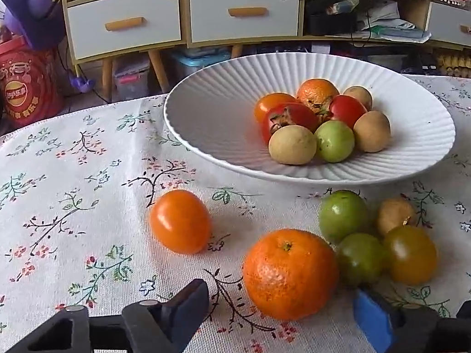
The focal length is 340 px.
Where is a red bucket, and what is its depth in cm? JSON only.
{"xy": [25, 72], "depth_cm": 83.4}
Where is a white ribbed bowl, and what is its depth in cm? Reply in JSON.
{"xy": [208, 110], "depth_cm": 23.8}
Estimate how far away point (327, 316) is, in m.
0.15
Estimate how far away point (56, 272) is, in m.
0.16
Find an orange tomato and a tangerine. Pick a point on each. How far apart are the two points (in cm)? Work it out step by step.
Orange tomato: pixel (180, 223), depth ≈ 16.4 cm
Tangerine: pixel (289, 269), depth ≈ 13.3 cm
Offset in the image plane ≈ 5.6 cm
Depth offset = 16.4 - 13.3 = 3.1 cm
Straight-line distance = √(offset in the image plane² + depth offset²) = √(5.6² + 3.1²) = 6.4 cm
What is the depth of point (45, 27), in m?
0.79
